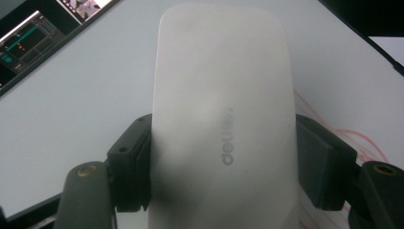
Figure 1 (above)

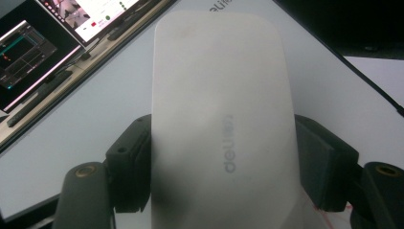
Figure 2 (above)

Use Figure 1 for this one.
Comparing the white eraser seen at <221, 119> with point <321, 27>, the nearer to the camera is the white eraser seen at <221, 119>.
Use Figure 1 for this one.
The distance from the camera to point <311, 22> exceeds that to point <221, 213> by 55 mm.
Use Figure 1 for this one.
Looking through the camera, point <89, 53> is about 120 mm away.
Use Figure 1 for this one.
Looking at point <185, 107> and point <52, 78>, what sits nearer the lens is point <185, 107>.
